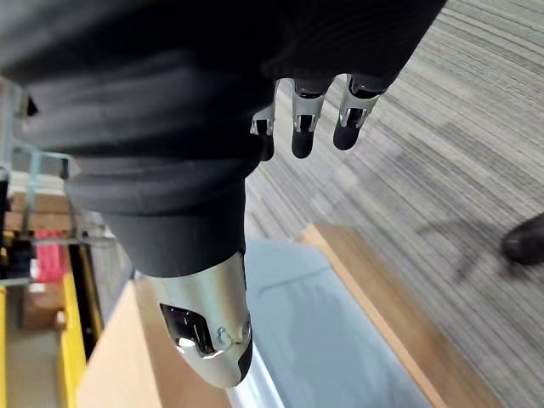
How far apart, point to point, are pixel (479, 187) and pixel (199, 356)? (Unit: centimeters) Reply in plain English. -> roughly 64.8cm
What's the depth to pixel (489, 13)? (Unit: centimeters) Reply in plain English. -> It's roughly 52.3cm from the lens.
What's the depth of pixel (481, 342) in this frame? (Unit: centimeters) Reply in plain English. -> Somewhere near 51.4cm.
the camera and pixel (420, 348) less than 40cm apart? Yes or no? -> No.
